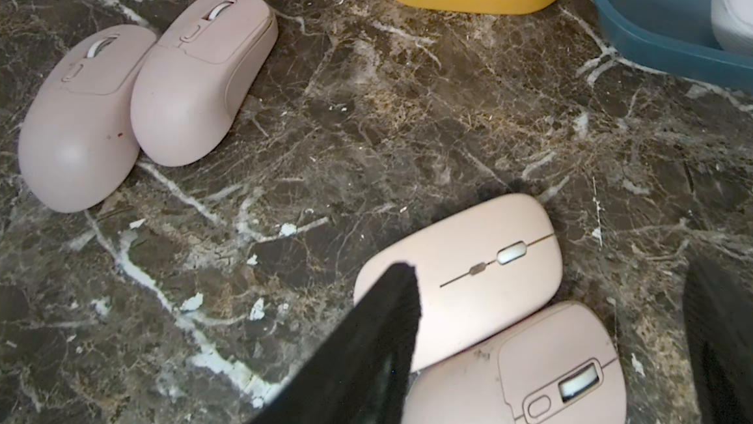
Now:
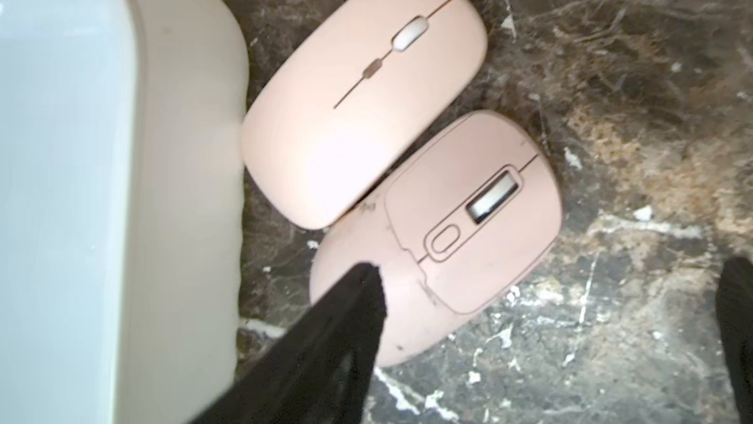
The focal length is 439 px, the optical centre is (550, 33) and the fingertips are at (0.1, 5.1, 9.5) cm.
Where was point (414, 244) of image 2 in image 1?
[515, 401]
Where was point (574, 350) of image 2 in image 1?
out of view
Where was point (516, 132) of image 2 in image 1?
[600, 329]
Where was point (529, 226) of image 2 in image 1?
[601, 418]
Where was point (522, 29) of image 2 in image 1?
[607, 240]
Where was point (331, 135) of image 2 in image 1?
[436, 307]
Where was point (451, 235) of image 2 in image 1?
[543, 405]
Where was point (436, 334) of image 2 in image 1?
out of view
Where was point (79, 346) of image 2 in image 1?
out of view
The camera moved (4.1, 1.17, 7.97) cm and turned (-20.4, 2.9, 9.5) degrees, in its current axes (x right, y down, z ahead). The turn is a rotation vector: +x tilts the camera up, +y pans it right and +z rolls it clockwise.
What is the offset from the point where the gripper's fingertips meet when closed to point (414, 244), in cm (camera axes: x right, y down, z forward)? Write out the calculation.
Same point in image 1: (515, 401)
Lens distortion: small
Without the rotation = (515, 401) rotated by (20.4, -2.9, -9.5) degrees = (540, 192)
Shift in x = 540 − 414 = 126 px
Pixels from centre = 540 − 550 = -10 px
Depth = (focal length × move right − pixels from centre × move ahead) / shift = (439 × 4.1 − (-10) × 7.97) / 126 = (1799.9 − (-79.7)) / 126 = 1879.6 / 126 = 14.9 cm
Right of the camera ≈ -4.6 cm
Down from the camera ≈ 6.7 cm
Offset = (right, down, depth) − fingertips = (-4.6, 6.7, 14.9) − (0.1, 5.1, 9.5) = (-4.7, 1.6, 5.4) cm
Between the fingers? no
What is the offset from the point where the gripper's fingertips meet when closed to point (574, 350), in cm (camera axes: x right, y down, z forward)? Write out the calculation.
Same point in image 1: out of view, so can't triangulate
Estimated depth ≈ 18.1 cm
Right of the camera ≈ 1.0 cm
Down from the camera ≈ 12.2 cm
Offset = (right, down, depth) − fingertips = (1.0, 12.2, 18.1) − (0.1, 5.1, 9.5) = (0.9, 7.1, 8.6) cm
Between the fingers? no
